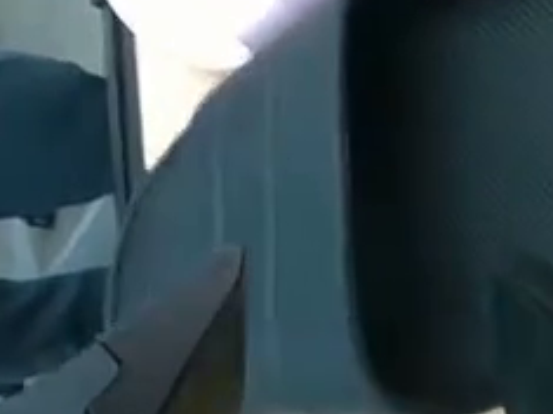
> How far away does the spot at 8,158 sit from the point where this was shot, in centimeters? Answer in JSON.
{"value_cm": 80.4}
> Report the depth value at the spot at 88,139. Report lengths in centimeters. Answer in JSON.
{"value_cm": 85.7}
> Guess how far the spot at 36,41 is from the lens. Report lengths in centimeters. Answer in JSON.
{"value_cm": 196.7}
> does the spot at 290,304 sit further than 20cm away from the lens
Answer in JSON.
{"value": false}
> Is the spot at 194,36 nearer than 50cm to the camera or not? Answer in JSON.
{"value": true}
